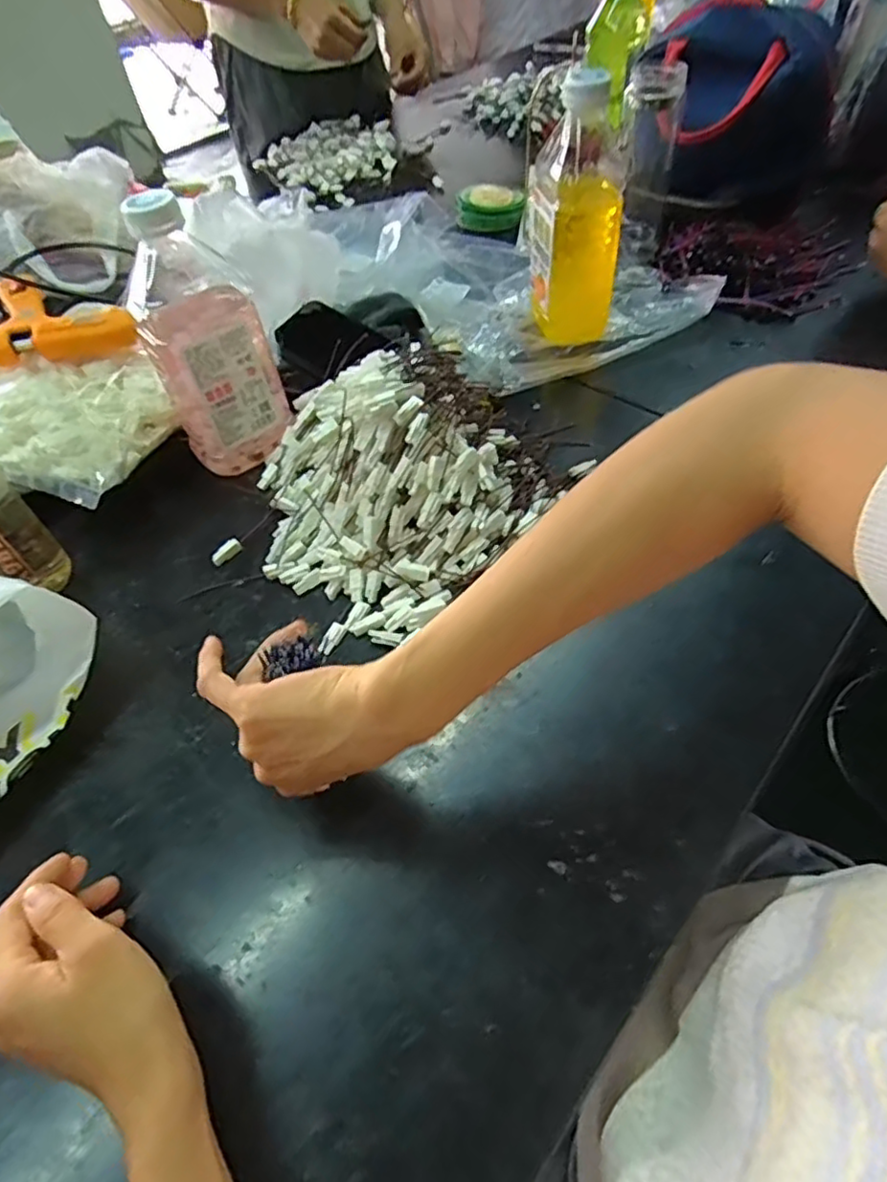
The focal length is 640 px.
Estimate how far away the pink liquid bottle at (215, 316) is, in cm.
54.4
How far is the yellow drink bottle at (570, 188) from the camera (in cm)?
61.9
